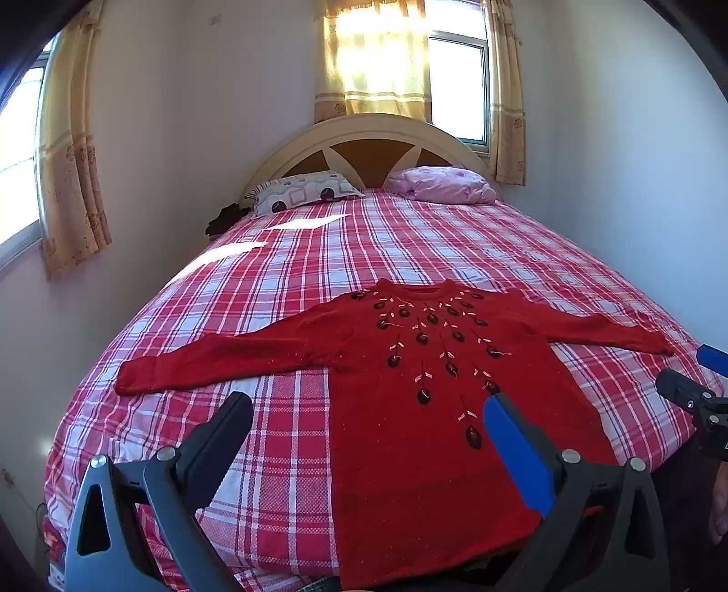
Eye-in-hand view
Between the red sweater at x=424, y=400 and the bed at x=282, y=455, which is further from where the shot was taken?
The farther one is the red sweater.

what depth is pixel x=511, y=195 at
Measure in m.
It's 1.850 meters away.

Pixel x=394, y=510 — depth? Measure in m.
Roughly 0.228 meters.

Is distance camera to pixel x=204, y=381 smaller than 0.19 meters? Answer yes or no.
No

